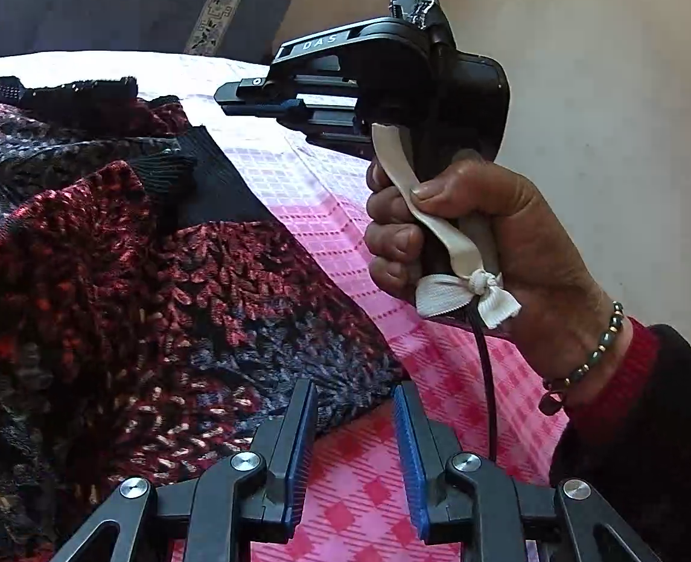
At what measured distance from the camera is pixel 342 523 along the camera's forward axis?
0.466ft

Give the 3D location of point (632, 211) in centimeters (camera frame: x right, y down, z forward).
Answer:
(107.6, -27.2, 107.4)

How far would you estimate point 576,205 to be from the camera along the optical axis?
121.8 centimetres

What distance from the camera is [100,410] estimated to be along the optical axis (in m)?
0.120

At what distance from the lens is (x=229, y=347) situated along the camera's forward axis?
0.573 ft

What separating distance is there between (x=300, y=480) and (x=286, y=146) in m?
0.341

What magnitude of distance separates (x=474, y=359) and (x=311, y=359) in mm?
148

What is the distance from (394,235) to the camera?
166mm

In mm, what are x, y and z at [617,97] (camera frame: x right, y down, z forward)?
(1039, -721, 1016)

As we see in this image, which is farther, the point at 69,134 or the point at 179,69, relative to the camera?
the point at 179,69

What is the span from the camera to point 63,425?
0.104m

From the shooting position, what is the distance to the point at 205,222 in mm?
213

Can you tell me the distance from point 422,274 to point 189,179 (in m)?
0.160

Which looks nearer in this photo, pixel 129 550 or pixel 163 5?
pixel 129 550

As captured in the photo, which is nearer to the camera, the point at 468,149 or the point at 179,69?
the point at 468,149

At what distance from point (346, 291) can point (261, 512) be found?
200 mm

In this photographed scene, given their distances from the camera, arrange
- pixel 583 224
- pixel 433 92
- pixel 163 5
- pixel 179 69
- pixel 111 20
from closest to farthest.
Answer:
pixel 433 92 → pixel 179 69 → pixel 111 20 → pixel 163 5 → pixel 583 224

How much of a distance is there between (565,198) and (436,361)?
4.329ft

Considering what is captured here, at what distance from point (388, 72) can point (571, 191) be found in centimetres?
139.2

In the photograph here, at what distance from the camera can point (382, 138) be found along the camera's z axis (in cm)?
16.6

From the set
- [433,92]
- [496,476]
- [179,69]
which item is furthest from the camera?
[179,69]

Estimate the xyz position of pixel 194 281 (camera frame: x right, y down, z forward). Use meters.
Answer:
(-0.080, 0.000, 0.185)

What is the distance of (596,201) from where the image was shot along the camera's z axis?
1.162 m
